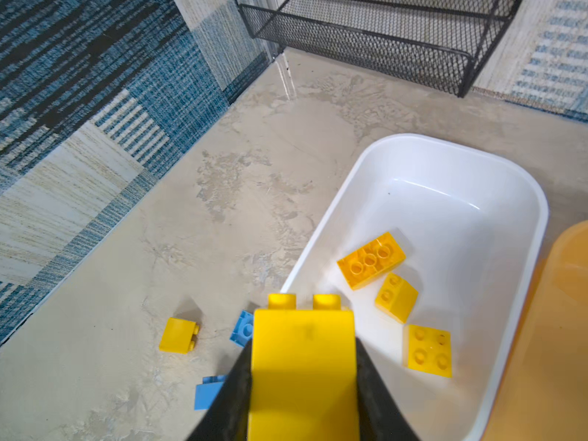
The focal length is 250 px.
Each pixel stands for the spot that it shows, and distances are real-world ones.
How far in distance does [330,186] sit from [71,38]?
0.382m

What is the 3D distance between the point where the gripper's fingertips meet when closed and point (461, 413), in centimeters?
16.0

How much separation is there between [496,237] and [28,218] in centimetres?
61.5

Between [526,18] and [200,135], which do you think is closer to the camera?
[526,18]

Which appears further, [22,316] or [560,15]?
[22,316]

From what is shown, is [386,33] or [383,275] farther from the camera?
[386,33]

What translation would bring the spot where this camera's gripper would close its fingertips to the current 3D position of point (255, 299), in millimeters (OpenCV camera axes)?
(-50, 38, 202)

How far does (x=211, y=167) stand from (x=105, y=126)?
170mm

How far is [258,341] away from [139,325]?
0.312m

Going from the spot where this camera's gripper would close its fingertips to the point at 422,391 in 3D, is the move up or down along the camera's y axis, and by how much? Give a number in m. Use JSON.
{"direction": "down", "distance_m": 0.092}

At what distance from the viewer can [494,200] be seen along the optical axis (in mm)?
243

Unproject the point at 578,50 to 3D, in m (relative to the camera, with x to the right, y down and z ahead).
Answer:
(0.317, -0.177, 0.263)

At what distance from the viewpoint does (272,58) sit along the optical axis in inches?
21.40

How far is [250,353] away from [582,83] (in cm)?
44.8

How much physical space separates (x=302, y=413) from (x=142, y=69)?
1.606 ft

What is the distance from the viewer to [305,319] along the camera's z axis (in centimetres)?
8.9

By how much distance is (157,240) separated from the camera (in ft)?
1.228

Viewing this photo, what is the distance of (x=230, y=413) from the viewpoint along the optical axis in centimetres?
6.3

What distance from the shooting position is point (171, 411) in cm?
27.0

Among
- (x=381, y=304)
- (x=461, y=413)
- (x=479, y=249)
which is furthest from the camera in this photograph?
(x=479, y=249)

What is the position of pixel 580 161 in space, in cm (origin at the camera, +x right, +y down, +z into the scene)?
(32.1, -6.1, 26.5)

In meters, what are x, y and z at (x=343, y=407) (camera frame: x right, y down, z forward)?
(0.016, 0.055, 0.079)

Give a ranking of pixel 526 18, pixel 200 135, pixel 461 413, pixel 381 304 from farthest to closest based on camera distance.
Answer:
pixel 200 135, pixel 526 18, pixel 381 304, pixel 461 413

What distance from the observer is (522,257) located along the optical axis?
0.190 metres

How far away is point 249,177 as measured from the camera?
382mm

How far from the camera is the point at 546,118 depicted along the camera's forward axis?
298 millimetres

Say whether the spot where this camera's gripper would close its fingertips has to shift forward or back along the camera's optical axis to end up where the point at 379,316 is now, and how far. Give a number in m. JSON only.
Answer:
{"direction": "forward", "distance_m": 0.158}
